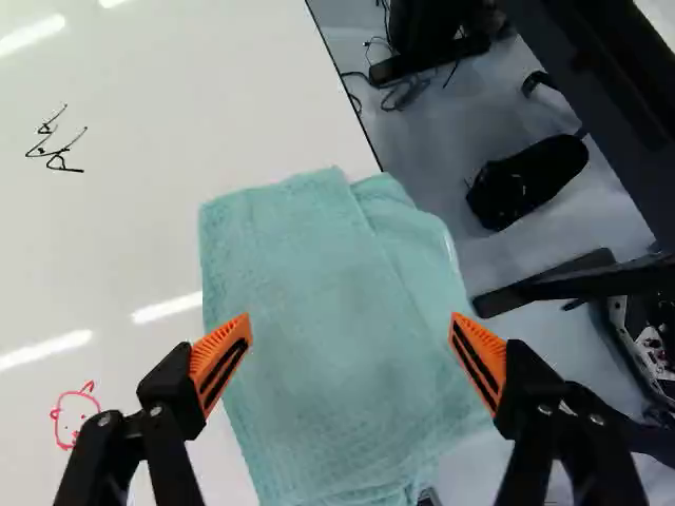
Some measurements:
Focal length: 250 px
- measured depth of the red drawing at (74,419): 20.2cm.
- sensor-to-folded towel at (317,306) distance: 21.3cm.
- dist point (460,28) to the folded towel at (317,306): 161.2cm.
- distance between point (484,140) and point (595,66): 83.6cm.
